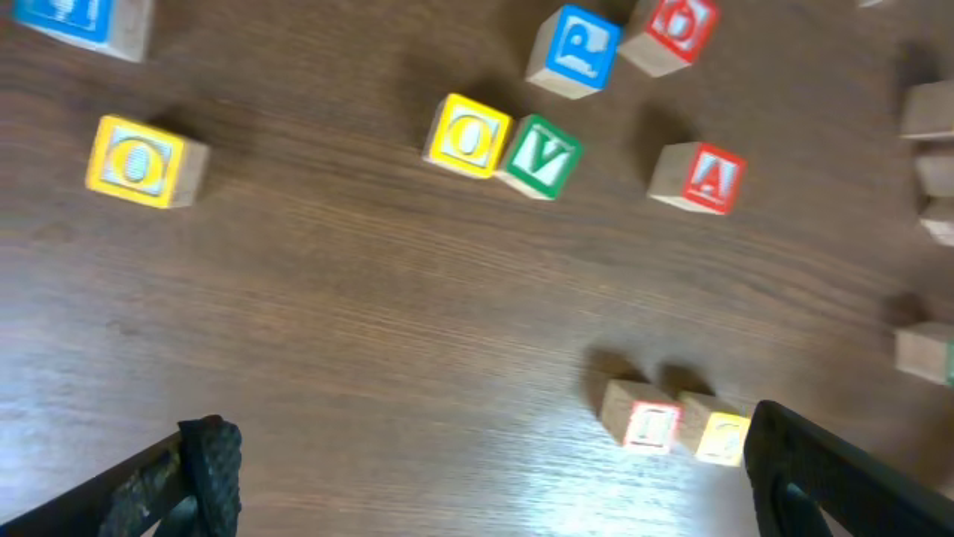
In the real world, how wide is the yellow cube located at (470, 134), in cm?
Somewhere near 3.3 cm.

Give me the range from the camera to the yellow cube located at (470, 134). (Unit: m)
The yellow cube located at (470, 134) sits about 0.219 m away.

